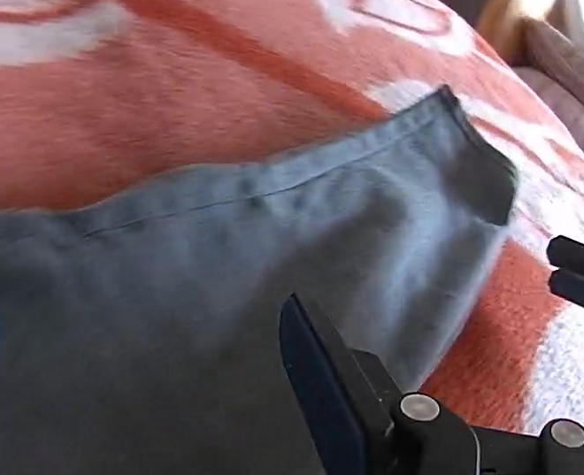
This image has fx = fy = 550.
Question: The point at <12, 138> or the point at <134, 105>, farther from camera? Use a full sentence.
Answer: Of the point at <12, 138> and the point at <134, 105>, the more distant from the viewpoint is the point at <134, 105>.

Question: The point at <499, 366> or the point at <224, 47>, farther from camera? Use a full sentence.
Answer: Of the point at <499, 366> and the point at <224, 47>, the more distant from the viewpoint is the point at <224, 47>.

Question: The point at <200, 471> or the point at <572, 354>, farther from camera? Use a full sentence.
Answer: Of the point at <200, 471> and the point at <572, 354>, the more distant from the viewpoint is the point at <572, 354>.

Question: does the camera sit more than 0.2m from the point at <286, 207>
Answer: yes

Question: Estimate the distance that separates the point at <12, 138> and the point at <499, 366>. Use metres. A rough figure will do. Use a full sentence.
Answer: The distance from the point at <12, 138> to the point at <499, 366> is 0.32m.

